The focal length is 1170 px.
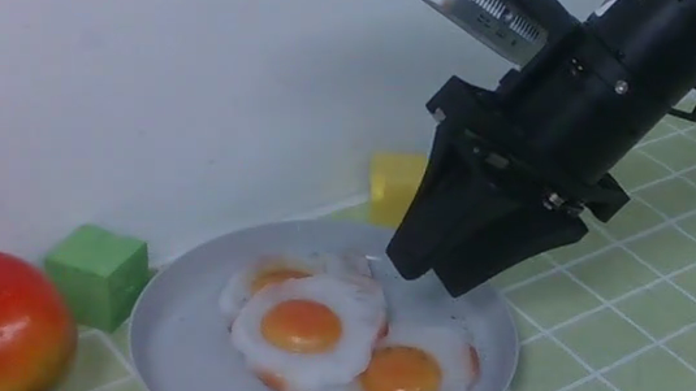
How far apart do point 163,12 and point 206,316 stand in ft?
0.51

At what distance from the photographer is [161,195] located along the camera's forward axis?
64.3 centimetres

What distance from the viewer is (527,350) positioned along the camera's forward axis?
0.62 m

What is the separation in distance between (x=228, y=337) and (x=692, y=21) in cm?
27.9

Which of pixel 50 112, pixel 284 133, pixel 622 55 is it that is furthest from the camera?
pixel 284 133

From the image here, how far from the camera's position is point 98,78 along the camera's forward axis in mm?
588

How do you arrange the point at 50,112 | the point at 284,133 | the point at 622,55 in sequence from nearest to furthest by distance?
the point at 622,55 → the point at 50,112 → the point at 284,133

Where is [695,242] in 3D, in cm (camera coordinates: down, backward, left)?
(2.9, -71.9, -21.8)

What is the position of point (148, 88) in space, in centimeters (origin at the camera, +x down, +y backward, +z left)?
(-5.3, -60.8, 9.8)

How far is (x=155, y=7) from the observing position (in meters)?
0.59

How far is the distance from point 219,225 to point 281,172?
0.151 feet

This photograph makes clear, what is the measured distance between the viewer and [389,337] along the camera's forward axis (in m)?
0.61

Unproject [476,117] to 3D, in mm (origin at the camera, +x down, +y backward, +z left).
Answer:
(-33, -499, -55)

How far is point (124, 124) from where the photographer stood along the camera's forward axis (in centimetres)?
60.8

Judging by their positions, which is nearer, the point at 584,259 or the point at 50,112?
the point at 50,112

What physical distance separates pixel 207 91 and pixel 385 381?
0.586 ft

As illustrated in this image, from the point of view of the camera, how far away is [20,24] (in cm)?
55.4

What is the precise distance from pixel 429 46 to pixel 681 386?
252 millimetres

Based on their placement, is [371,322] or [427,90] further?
[427,90]

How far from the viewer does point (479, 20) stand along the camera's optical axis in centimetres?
52.2

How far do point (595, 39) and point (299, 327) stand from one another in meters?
0.21

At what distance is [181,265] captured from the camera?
24.88 inches

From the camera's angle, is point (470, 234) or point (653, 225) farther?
point (653, 225)
